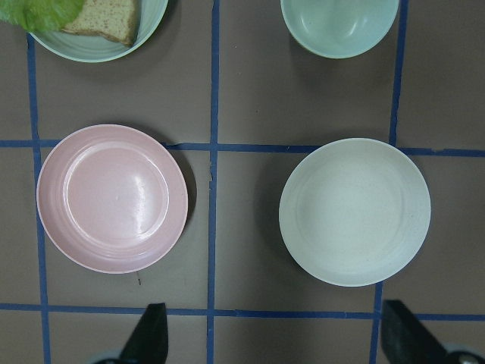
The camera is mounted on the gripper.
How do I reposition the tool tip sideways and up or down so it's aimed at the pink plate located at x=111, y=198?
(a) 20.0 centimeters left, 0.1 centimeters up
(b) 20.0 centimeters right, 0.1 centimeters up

(a) 20.0 centimeters left, 0.1 centimeters up

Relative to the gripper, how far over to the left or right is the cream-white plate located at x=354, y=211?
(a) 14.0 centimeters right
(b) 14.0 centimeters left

(a) 14.0 centimeters right

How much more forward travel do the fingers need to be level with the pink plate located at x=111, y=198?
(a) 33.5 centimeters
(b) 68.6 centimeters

(a) 33.5 centimeters

